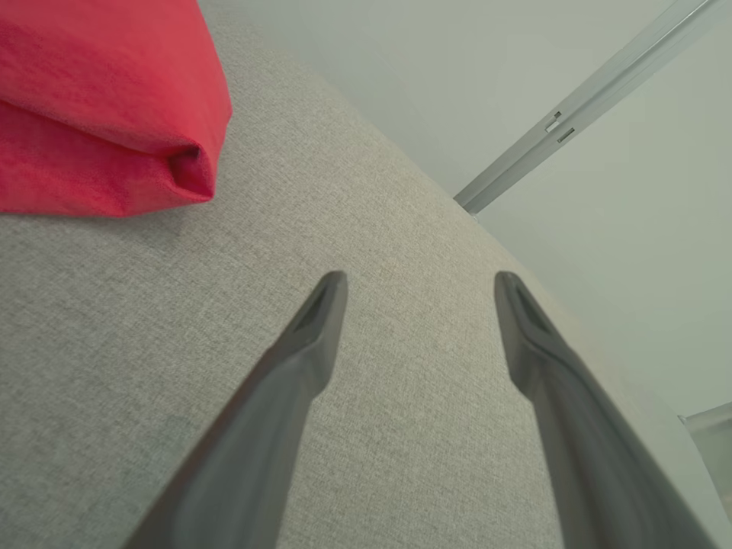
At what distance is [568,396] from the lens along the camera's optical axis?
0.219 feet

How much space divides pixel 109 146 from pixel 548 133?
704 mm

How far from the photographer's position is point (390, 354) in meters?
0.232

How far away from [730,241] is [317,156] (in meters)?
0.893

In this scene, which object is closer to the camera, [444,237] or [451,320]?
[451,320]

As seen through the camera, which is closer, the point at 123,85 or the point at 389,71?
the point at 123,85

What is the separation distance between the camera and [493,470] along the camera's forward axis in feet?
0.762

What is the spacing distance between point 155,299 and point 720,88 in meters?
0.847

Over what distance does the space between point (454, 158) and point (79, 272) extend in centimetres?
68.6

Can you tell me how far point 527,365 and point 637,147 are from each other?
772 mm

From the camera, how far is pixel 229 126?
257mm

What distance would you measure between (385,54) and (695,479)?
0.820m

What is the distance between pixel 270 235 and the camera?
227 mm

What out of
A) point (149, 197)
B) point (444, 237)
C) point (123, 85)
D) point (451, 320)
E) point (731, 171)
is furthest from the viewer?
point (731, 171)

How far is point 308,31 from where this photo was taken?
25.94 inches

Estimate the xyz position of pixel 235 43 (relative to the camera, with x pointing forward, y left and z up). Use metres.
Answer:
(0.330, 0.113, 0.202)

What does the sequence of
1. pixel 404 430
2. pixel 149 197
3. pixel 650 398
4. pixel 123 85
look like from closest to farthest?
1. pixel 123 85
2. pixel 149 197
3. pixel 404 430
4. pixel 650 398

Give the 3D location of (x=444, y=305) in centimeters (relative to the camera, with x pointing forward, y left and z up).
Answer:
(29.3, -6.4, -2.4)

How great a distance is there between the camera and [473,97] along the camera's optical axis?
2.136 feet

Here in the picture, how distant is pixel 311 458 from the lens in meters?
0.177

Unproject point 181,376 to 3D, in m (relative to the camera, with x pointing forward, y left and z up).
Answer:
(0.165, 0.076, -0.042)

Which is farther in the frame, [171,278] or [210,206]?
[210,206]

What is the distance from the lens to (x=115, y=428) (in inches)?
5.73
